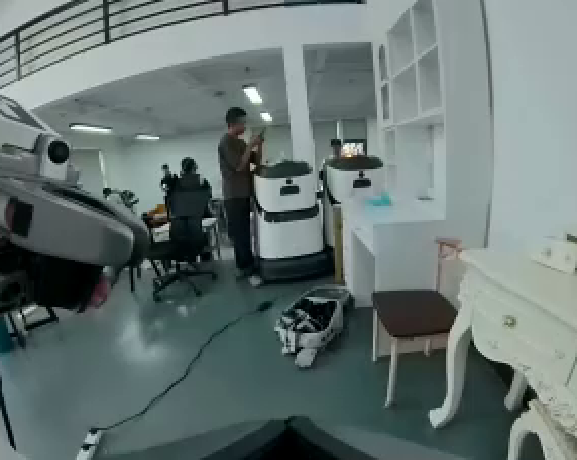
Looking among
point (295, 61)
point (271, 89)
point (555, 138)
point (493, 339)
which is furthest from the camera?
point (271, 89)

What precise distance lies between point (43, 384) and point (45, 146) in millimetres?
2308

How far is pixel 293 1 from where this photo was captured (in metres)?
3.442

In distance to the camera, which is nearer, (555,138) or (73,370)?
(555,138)

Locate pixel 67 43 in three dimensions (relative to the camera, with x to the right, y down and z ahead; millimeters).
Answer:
(-3081, -2747, 3518)

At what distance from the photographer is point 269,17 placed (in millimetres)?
3374

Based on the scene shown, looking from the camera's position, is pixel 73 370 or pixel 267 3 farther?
pixel 267 3

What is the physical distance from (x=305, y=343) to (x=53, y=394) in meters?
1.664

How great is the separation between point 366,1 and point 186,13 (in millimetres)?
2204

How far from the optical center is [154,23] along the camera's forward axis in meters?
3.496

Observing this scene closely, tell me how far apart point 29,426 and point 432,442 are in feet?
6.928

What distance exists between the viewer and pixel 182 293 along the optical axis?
2.917 m

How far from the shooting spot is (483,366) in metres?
1.404

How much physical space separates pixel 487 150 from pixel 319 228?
1822 mm

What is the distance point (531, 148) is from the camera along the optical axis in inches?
43.54

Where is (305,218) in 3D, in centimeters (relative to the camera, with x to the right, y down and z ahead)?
(16.2, -10.9, 290.9)

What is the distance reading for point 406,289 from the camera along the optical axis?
60.78 inches

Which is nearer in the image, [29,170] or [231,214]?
[29,170]

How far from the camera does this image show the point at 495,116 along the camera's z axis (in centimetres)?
134.5

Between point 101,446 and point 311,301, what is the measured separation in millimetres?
1538

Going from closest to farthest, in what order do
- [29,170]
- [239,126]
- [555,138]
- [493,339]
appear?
[29,170], [493,339], [555,138], [239,126]

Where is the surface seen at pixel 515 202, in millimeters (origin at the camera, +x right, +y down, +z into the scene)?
(1063, -157, 1252)

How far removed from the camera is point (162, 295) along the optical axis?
2942 millimetres
